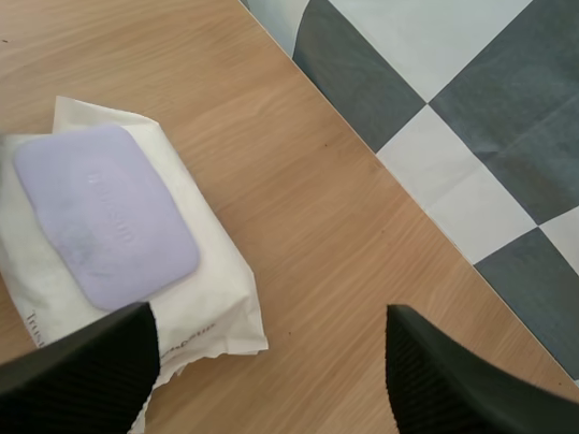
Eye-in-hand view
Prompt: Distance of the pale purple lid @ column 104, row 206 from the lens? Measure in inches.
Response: 9.5

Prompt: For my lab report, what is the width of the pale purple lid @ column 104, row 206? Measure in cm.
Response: 7.2

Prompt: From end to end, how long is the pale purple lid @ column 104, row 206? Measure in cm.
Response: 11.1

